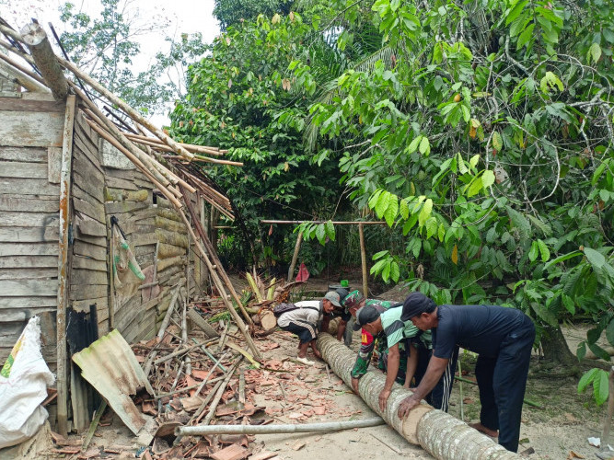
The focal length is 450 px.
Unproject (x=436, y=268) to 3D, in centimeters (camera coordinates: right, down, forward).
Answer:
(157, 46, 544)

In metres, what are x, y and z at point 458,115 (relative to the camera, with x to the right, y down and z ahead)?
(1.26, -0.95, 3.76)

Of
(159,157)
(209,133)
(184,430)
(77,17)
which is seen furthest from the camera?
(77,17)

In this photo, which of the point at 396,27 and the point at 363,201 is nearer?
the point at 396,27

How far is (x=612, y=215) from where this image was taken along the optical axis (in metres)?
4.54

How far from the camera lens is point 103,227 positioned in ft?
16.1

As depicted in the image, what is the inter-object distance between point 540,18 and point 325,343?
4.68 metres

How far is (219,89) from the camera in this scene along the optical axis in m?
10.9

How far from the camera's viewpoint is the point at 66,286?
3.99 m

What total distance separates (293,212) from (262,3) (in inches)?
293

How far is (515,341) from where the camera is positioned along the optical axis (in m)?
3.85

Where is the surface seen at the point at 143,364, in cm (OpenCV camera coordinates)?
(-192, 158, 529)

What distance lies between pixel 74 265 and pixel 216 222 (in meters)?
8.90

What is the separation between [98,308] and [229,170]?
689 centimetres

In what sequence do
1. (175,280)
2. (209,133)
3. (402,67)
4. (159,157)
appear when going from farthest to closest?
(209,133)
(175,280)
(159,157)
(402,67)

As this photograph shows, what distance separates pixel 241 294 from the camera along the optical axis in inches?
404

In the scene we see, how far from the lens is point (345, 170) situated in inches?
228

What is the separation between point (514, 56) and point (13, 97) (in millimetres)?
5859

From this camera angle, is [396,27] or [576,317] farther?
[576,317]

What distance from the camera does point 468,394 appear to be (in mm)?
5471

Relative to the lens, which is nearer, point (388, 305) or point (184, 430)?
point (184, 430)

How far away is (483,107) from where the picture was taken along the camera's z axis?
507 centimetres

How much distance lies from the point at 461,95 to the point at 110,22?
18333 millimetres
